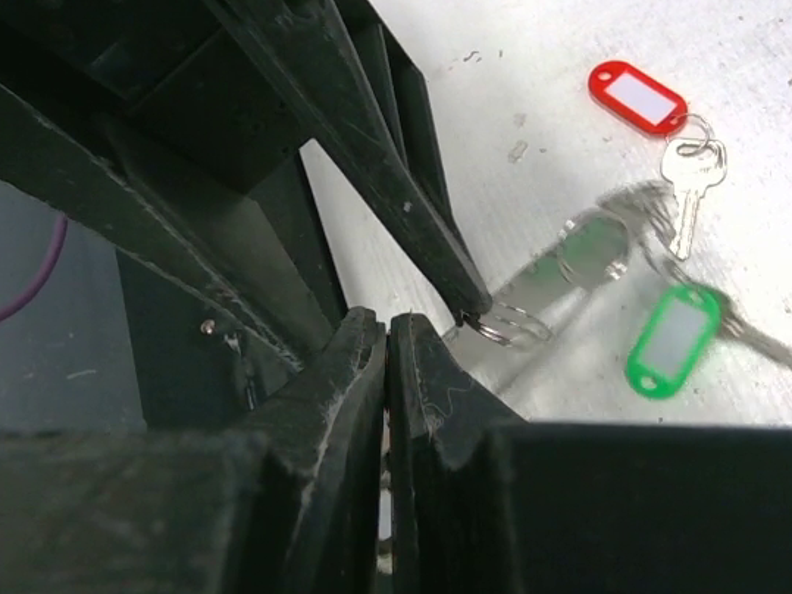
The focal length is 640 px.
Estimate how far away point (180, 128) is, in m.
0.163
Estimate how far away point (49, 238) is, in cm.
43.2
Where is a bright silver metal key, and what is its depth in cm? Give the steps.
Pixel: (691, 166)
Edge pixels: (693, 140), (693, 240)
Span in the image = 240 - 140 = 100 px
True span ≈ 4.4 cm
Depth = focal length · true span / span in the image = 640 · 4.4 / 100 = 28.2 cm
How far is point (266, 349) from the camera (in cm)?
33.3
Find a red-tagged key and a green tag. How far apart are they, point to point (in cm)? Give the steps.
Red-tagged key: at (626, 91), depth ≈ 28.9 cm
Green tag: at (682, 327), depth ≈ 25.3 cm
Gap across the image ≈ 10.3 cm
Depth gap = 28.9 - 25.3 = 3.6 cm
Total distance = √(gap across the image² + depth gap²) = √(10.3² + 3.6²) = 10.9 cm
